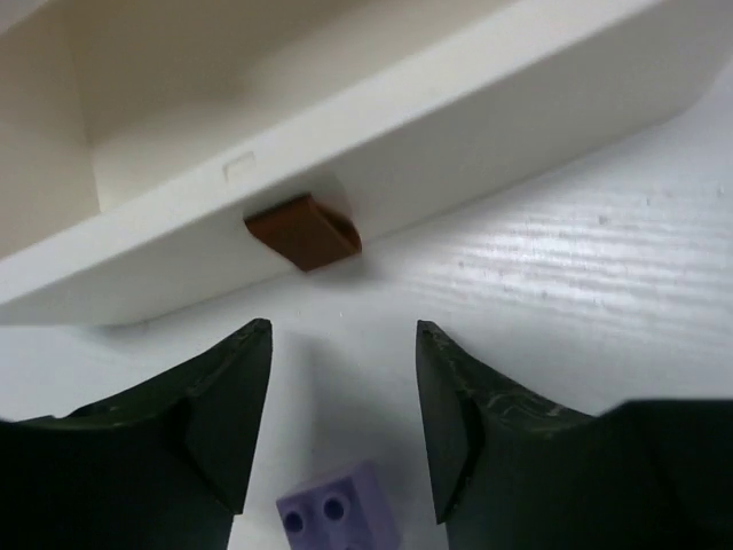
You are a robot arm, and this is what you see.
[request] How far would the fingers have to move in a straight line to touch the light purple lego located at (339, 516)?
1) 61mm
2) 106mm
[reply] 1
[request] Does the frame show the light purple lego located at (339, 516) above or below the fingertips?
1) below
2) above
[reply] 1
